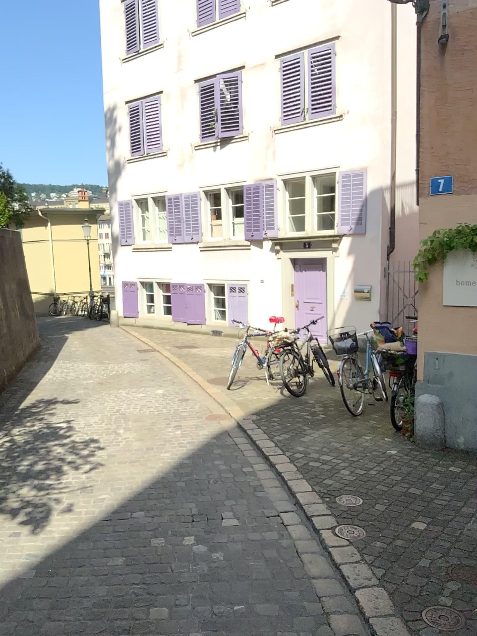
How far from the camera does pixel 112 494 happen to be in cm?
397

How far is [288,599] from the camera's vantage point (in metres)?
2.67

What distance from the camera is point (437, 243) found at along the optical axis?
15.6 feet

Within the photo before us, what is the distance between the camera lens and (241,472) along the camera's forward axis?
4.43 metres

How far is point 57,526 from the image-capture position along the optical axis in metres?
3.42

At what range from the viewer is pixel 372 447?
4953mm

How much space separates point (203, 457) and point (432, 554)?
2.30 meters

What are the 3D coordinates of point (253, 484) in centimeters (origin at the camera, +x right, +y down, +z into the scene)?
(11, 132, 416)

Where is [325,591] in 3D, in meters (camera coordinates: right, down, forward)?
(0.44, 1.41, 2.72)

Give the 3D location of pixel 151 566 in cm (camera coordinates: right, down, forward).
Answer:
(-49, 139, 296)

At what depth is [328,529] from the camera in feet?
11.0

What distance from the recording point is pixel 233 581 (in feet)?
9.25

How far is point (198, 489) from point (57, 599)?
5.09 ft

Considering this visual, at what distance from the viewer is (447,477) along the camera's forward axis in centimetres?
420
